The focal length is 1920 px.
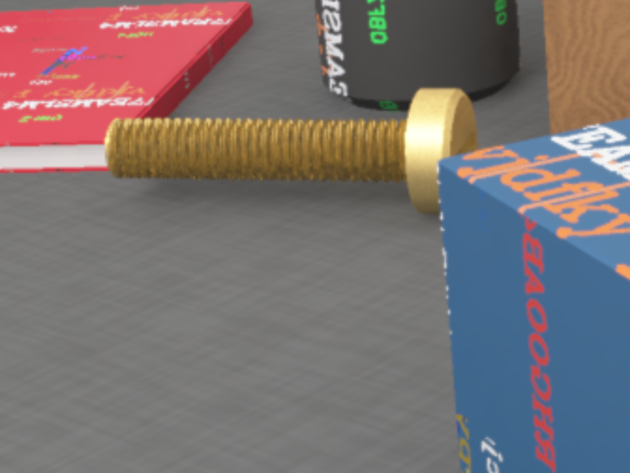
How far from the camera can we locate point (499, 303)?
390 mm

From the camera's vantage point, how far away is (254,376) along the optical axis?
488 mm

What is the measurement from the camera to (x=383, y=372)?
48.3cm

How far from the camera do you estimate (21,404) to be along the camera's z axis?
48.6 cm
